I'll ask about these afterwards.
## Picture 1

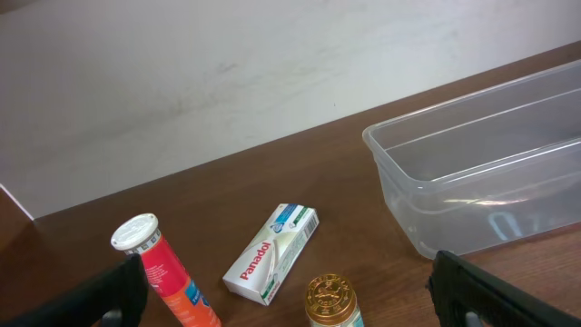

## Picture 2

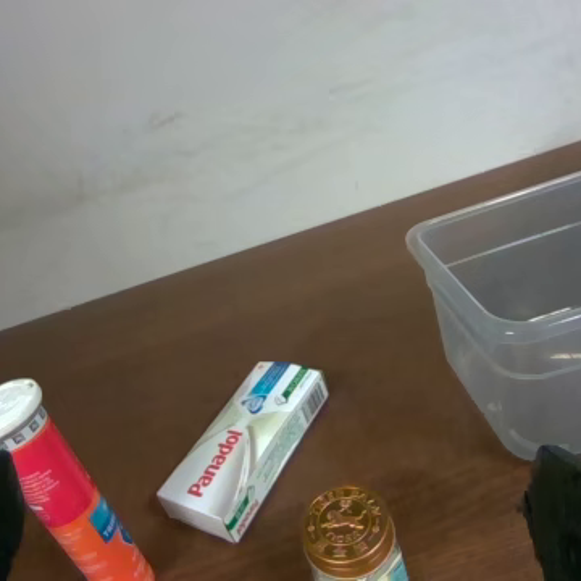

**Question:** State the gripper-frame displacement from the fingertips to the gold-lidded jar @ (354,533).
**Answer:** Right by 0.03 metres, down by 0.11 metres and forward by 0.07 metres.

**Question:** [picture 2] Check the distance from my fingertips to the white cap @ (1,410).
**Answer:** 0.15 metres.

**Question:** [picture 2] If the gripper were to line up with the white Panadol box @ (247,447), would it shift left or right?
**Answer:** Left.

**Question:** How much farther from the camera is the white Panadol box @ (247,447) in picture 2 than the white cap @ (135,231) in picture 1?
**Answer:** 0.10 metres.

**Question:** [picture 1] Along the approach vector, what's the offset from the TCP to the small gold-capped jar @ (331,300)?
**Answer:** 0.07 metres.

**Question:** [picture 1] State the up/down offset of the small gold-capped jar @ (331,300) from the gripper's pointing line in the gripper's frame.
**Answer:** Down by 0.11 metres.

